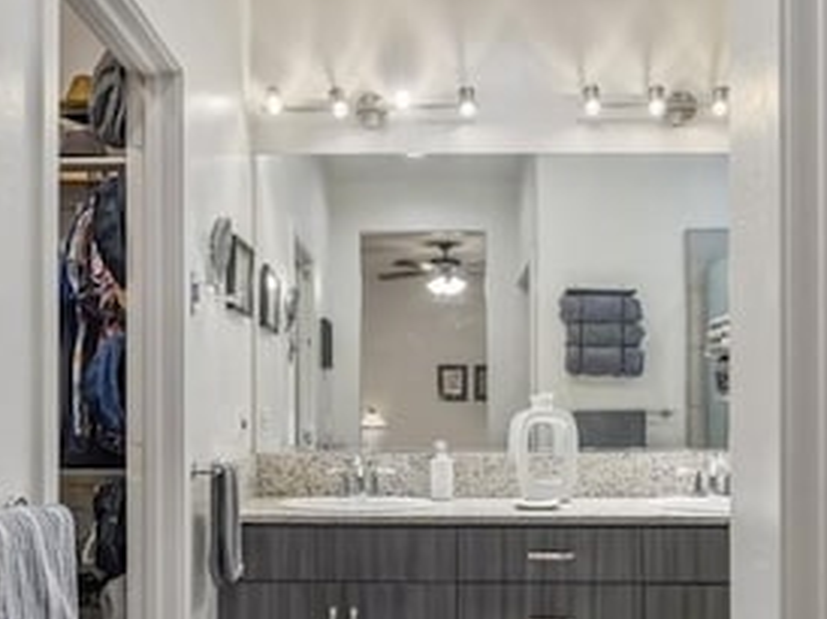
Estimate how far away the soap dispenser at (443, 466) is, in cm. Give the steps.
Opposite edges: (442, 439), (442, 501)
True size: about 20.7 cm
Size in pixels = 501 - 439 = 62 px
Focal length: about 1040 px
Distance = focal length * true size / size in pixels = 1040 * 20.7 / 62 = 347.2 cm
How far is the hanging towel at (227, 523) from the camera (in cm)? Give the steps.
Opposite edges: (224, 462), (230, 584)
True size: about 32.5 cm
Size in pixels = sqrt((230 - 224)^2 + (584 - 462)^2) = 122 px
Distance = focal length * true size / size in pixels = 1040 * 32.5 / 122 = 277.0 cm
